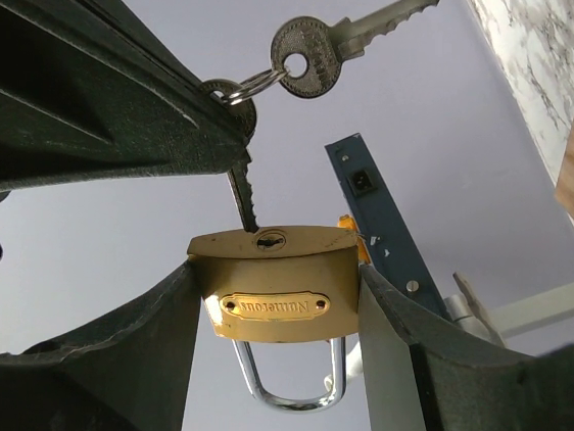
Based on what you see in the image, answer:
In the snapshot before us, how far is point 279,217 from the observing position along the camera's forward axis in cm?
73.9

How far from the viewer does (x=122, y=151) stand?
4.30 inches

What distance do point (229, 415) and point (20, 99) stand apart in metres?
0.74

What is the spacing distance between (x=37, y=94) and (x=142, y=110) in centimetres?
2.7

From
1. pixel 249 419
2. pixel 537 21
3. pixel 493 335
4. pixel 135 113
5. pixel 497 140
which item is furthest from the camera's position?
pixel 249 419

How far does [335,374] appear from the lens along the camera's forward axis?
0.577 feet

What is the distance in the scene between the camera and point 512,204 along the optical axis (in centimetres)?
65.1

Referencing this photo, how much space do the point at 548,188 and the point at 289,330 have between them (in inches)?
26.19

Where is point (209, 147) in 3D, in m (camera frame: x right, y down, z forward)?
(-0.020, -0.018, 0.105)

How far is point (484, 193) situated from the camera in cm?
66.2

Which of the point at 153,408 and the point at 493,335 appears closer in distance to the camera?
the point at 153,408

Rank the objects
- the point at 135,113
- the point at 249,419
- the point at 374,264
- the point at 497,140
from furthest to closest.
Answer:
the point at 249,419, the point at 497,140, the point at 374,264, the point at 135,113

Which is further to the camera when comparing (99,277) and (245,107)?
(99,277)

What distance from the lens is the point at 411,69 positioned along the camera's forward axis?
27.50 inches

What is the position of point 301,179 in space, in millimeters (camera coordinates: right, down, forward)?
(27, -66, 733)

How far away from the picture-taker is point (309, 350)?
2.251ft

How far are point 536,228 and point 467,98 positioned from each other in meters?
0.25

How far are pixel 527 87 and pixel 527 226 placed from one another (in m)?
0.22

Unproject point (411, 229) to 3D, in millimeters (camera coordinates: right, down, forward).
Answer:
(215, 24, 686)

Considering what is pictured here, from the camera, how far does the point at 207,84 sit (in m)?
0.11

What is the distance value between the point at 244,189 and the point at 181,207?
63.8 cm

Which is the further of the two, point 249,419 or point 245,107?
point 249,419

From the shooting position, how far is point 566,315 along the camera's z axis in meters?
0.43
